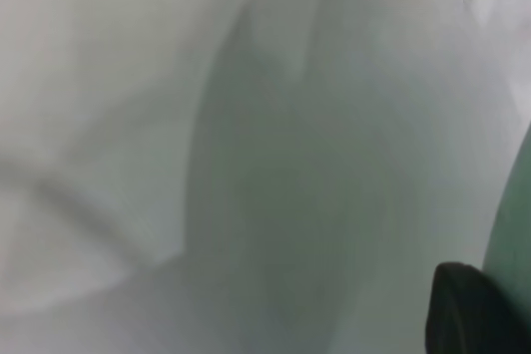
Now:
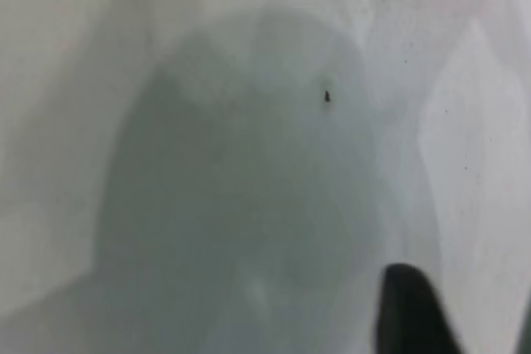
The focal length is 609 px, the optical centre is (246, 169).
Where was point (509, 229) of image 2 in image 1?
out of view
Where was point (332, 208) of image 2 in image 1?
[465, 109]
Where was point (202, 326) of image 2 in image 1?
[352, 197]
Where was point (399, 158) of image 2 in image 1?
[527, 69]
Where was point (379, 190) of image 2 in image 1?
[507, 99]
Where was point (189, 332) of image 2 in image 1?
[342, 200]
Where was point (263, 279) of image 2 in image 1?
[403, 165]
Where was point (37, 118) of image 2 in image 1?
out of view
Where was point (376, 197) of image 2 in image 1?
[504, 105]
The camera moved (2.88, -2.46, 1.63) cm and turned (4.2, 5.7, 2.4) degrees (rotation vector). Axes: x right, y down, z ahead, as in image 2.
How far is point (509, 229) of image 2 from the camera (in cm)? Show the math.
Match in image 1: out of view, so can't triangulate
Depth ≈ 39.1 cm
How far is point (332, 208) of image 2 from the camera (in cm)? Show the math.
Match in image 1: (465, 109)
Lens distortion: small
With the camera's turn undone = (465, 109) rotated by (-4.2, -5.7, -2.4) degrees = (396, 147)
Disparity in x = 396 - 332 = 64 px
Pixels from centre = 396 - 246 = 150 px
Depth = (focal length * move right - pixels from centre * move ahead) / disparity = (609 * 2.88 - 150 * 1.63) / 64 = (1753.92 - 244.5) / 64 = 1509.42 / 64 = 23.6 cm
